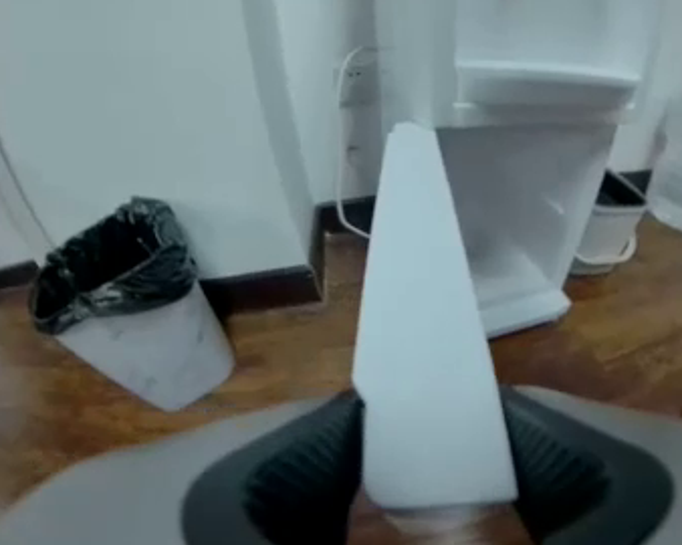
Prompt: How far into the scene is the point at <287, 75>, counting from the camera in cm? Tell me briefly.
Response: The depth is 55.0 cm.

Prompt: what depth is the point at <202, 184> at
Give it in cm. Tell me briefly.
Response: About 45.2 cm.

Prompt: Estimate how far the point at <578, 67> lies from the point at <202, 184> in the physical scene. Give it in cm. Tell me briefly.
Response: Estimated: 51.5 cm.

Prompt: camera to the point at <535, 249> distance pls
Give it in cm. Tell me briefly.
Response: Roughly 40.8 cm from the viewpoint.

